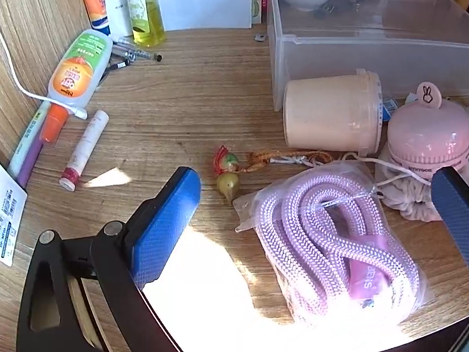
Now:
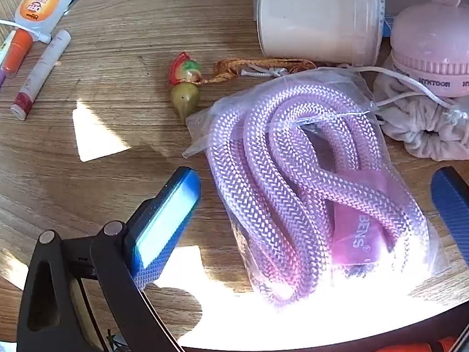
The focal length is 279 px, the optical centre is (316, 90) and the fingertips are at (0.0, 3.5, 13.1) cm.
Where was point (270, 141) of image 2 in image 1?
[302, 219]
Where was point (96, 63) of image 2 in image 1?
[138, 145]
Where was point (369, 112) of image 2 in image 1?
[372, 193]
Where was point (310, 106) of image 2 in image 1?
[329, 192]
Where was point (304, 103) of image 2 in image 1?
[325, 190]
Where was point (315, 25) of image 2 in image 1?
[328, 124]
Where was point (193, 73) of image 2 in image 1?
[233, 164]
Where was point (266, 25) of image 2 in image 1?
[290, 126]
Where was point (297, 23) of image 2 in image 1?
[315, 123]
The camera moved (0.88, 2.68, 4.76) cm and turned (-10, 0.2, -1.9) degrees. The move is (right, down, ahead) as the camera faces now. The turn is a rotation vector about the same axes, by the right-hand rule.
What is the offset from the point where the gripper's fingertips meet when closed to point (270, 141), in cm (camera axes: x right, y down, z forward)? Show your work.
Match in image 1: (302, 219)
Lens distortion: large, but it has little effect on this depth
With the camera's turn undone = (302, 219) rotated by (10, -0.2, 1.9) degrees = (299, 163)
Shift in x = 299 - 270 = 29 px
Pixels from centre = 299 - 316 = -17 px
Depth = (focal length * move right - pixels from centre * move ahead) / shift = (279 * 0.88 - (-17) * 4.76) / 29 = (245.52 - (-80.92)) / 29 = 326.44 / 29 = 11.3 cm
Right of the camera = (x - centre x) * depth / focal length = (270 - 316) * 11.3 / 279 = -1.9 cm
Down from the camera = (y - centre y) * depth / focal length = (141 - 90) * 11.3 / 279 = 2.1 cm
Offset = (right, down, depth) - fingertips = (-1.9, 2.1, 11.3) - (0.0, 3.5, 13.1) = (-1.9, -1.4, -1.8) cm
If I closed now, would that point be between the fingertips? maybe
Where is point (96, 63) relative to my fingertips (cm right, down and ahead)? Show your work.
Match in image 1: (138, 145)
Lens distortion: too large to triangulate
Estimated depth: about 15.9 cm
Right of the camera: about -16.4 cm
Down from the camera: about -2.1 cm
Offset = (right, down, depth) - fingertips = (-16.4, -2.1, 15.9) - (0.0, 3.5, 13.1) = (-16.4, -5.6, 2.8) cm
If I closed now, would that point be between the fingertips? no
